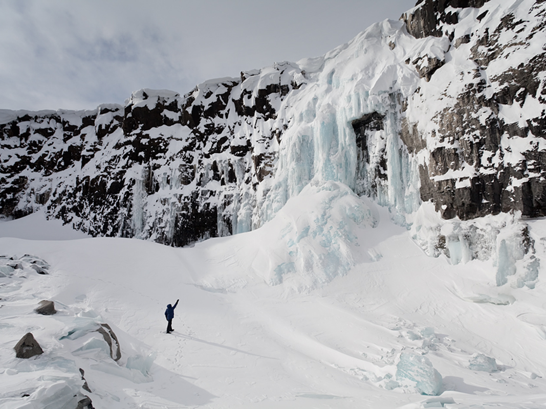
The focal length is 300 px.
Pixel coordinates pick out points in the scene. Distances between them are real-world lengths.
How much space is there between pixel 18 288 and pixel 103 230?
23.7 meters

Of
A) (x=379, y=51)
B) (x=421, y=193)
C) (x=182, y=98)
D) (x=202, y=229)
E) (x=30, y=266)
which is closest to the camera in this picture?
(x=30, y=266)

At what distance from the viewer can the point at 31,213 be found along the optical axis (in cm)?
3878

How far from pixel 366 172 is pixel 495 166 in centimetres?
782

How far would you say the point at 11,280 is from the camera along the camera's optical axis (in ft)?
41.2

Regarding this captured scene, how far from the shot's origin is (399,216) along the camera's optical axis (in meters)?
18.2

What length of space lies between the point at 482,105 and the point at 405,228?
297 inches

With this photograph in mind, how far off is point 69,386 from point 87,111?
46641 millimetres

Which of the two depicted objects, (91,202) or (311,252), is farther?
(91,202)

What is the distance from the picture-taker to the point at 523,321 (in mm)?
10422

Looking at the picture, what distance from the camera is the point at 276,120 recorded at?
27121mm

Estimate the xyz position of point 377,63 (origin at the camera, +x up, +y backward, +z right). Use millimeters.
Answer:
(10583, -22244, 7849)

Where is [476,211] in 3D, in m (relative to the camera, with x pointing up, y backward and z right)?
(-0.36, -14.51, 10.04)

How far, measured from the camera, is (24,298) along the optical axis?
34.3ft

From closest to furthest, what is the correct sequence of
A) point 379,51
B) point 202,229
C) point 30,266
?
point 30,266 < point 379,51 < point 202,229

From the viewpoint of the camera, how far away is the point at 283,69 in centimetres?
2919

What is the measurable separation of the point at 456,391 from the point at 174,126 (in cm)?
3459

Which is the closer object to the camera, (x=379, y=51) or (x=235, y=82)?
(x=379, y=51)

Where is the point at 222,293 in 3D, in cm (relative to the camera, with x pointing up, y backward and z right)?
(-453, -1519, -256)

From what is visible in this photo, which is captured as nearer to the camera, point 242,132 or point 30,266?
point 30,266

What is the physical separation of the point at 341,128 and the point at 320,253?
992cm

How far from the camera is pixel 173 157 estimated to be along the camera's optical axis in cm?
3265

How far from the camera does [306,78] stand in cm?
2774
